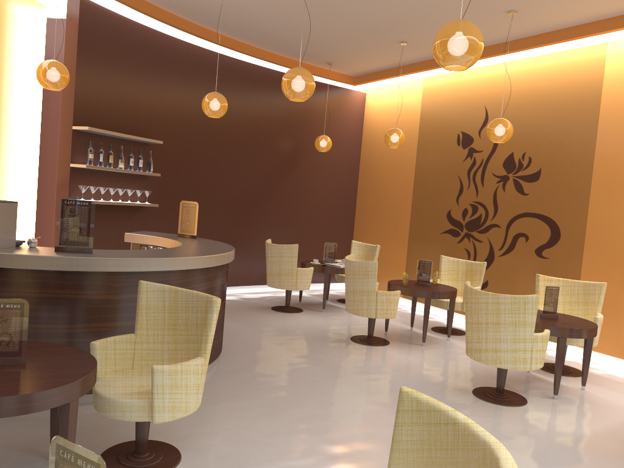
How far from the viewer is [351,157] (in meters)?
10.4

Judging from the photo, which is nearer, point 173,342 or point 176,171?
point 173,342

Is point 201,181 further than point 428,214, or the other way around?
point 428,214

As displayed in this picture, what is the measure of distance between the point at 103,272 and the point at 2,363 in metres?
1.26

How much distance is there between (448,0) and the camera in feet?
19.9

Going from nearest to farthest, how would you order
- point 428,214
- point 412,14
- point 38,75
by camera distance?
point 38,75 → point 412,14 → point 428,214

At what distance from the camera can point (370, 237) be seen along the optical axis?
10.2 m

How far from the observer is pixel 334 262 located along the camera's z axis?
28.0 ft

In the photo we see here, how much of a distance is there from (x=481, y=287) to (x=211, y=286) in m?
4.10

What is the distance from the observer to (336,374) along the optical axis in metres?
5.18

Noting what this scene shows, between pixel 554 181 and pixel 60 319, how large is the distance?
611 cm

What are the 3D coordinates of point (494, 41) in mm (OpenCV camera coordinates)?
(2480, -2613, 7344)

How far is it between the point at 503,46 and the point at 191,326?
6.02 metres

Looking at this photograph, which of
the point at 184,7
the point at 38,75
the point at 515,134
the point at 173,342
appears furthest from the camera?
the point at 515,134

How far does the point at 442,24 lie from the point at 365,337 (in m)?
4.05

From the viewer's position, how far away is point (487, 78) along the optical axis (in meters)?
8.07

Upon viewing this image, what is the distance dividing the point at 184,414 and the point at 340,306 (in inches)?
224

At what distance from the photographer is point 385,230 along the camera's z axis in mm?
9824

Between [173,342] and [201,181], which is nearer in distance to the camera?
[173,342]

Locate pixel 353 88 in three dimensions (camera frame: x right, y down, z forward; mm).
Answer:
(794, -2816, 10425)

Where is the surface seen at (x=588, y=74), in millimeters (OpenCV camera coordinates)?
(3476, -2012, 6797)

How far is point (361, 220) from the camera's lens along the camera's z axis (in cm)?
1041

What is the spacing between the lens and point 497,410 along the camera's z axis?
15.0 feet
